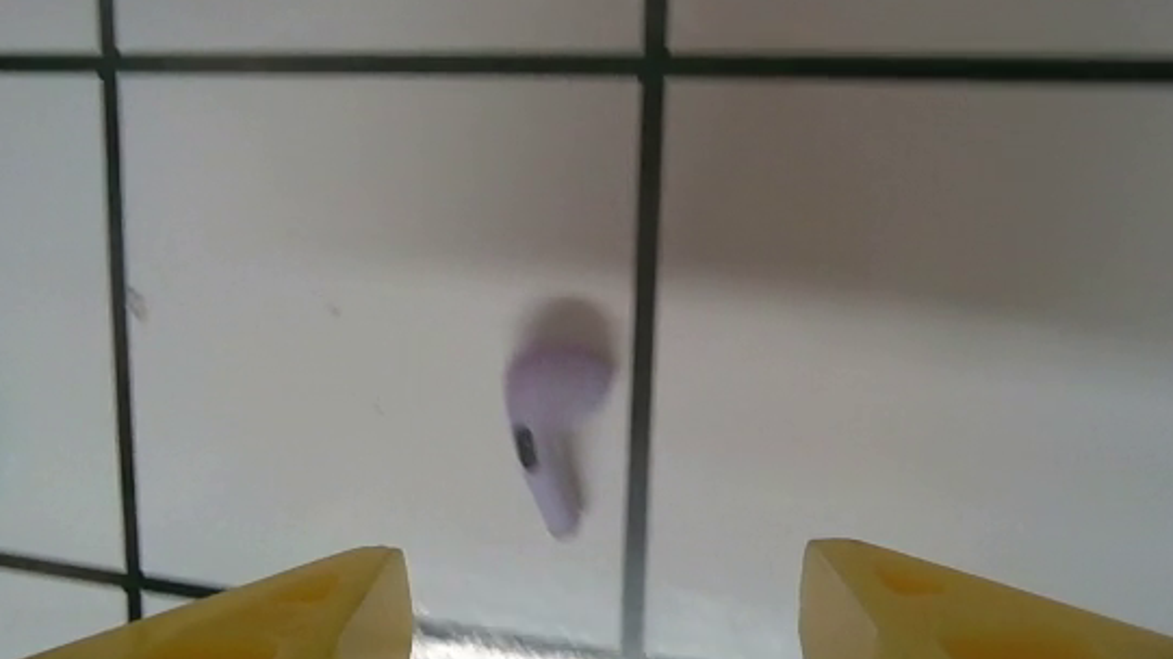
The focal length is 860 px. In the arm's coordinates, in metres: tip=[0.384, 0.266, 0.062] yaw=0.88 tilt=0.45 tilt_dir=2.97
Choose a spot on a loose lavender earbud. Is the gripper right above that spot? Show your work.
Loose lavender earbud: pixel (553, 441)
Going straight down, the gripper lands at: (669, 458)
Gap right in the image: about -0.019 m
Gap up in the image: about 0.003 m
Image right, in the arm's axes = (cos(yaw), sin(yaw)) = (cos(0.88), sin(0.88)) = (0.637, 0.771)
Image up, in the arm's axes = (-sin(yaw), cos(yaw)) = (-0.771, 0.637)
Move = gap right * image right + gap up * image up = -0.019 * (0.637, 0.771) + 0.003 * (-0.771, 0.637) = (-0.014, -0.013) m
Target = tip + move = (0.384, 0.266) + (-0.014, -0.013) = (0.370, 0.253) m
Length of the move = sqrt((-0.014)^2 + (-0.013)^2) = 0.019 m
Lined up (within 0.02 m)? 0.019 < 0.02, so yes
